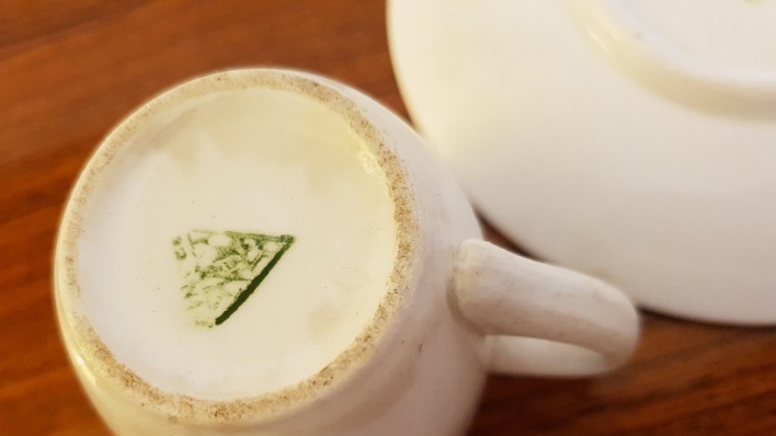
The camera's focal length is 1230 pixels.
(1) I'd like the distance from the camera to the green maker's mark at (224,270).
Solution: 17.6 cm
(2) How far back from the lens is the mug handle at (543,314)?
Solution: 16.9 cm
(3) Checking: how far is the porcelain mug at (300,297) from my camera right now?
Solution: 17.2 cm
